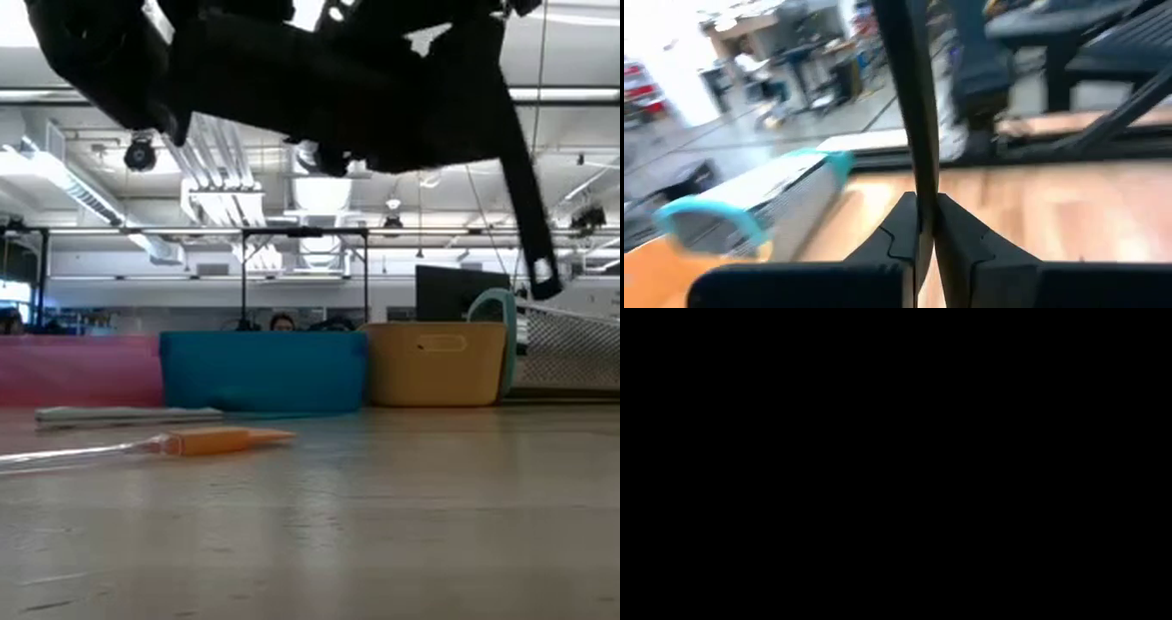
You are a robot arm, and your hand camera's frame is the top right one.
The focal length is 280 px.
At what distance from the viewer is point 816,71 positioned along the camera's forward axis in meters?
4.20

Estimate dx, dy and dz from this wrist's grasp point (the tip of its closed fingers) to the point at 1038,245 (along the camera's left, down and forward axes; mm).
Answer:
(-134, 74, 179)

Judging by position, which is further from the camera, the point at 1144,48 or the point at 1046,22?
the point at 1046,22

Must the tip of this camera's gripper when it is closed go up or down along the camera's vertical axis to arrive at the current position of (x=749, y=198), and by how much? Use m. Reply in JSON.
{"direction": "down", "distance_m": 0.027}

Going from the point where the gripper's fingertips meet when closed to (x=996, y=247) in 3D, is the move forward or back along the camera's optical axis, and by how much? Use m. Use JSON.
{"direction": "back", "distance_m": 0.045}

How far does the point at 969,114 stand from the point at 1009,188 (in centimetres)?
12.0

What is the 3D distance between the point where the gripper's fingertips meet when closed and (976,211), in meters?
0.27

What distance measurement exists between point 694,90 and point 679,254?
5.61m

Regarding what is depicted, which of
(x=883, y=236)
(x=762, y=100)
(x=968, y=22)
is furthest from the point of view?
(x=762, y=100)

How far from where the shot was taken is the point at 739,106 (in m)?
5.22

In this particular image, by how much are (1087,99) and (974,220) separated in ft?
2.21

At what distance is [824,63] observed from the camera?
417.9cm

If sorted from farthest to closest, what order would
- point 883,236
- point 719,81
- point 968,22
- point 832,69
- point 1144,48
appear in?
point 719,81, point 832,69, point 1144,48, point 968,22, point 883,236

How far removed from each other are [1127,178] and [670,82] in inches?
234.35

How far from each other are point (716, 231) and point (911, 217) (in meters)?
0.33

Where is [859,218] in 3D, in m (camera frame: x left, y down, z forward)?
(0.058, 0.090, 0.401)

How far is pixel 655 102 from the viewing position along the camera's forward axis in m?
4.54

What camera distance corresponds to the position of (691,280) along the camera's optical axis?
35.0cm

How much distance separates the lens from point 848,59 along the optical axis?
4064 millimetres

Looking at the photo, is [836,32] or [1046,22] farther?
[836,32]

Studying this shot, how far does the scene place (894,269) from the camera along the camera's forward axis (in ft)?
0.12

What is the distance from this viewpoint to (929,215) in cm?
8.9

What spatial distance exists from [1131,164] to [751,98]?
4882 millimetres

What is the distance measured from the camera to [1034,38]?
647 mm

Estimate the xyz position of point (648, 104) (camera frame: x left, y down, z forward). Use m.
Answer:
(4.208, -0.879, 4.584)

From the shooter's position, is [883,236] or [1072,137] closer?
[883,236]

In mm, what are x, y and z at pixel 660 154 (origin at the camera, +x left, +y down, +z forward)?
(3575, -31, 4101)
